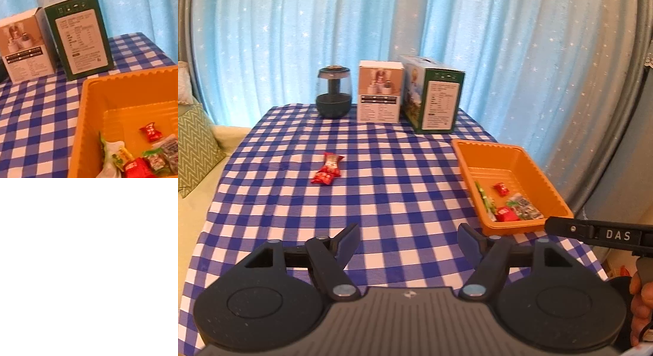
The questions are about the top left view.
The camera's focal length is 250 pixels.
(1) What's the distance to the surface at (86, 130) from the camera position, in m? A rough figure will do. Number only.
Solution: 0.38
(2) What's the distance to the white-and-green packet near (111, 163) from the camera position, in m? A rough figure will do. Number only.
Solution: 0.35
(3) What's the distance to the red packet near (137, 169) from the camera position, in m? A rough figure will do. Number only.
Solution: 0.32
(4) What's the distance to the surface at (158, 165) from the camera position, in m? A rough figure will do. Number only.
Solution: 0.33
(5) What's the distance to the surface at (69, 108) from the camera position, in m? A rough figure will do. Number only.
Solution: 0.54
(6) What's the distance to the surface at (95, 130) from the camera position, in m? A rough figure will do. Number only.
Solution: 0.42
